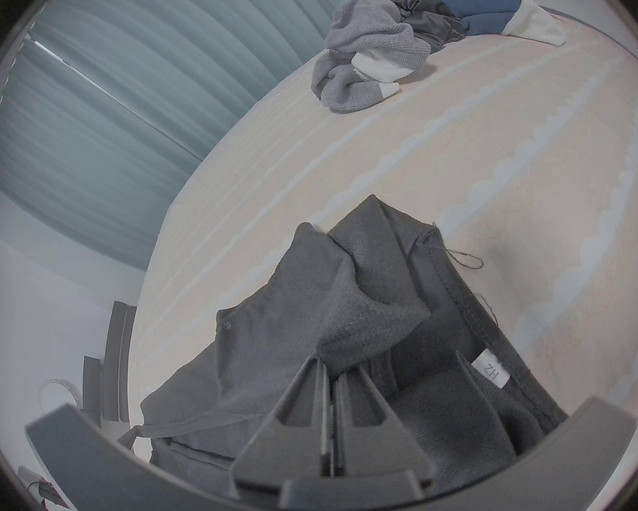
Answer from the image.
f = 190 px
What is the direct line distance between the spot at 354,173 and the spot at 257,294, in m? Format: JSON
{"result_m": 0.143}
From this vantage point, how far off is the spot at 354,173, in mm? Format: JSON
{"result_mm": 168}
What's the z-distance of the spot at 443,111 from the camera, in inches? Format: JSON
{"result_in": 5.3}
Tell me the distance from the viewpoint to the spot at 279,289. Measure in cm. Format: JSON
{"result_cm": 15.4}
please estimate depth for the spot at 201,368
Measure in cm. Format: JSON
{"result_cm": 18.3}
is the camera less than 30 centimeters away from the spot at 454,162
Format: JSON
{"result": true}
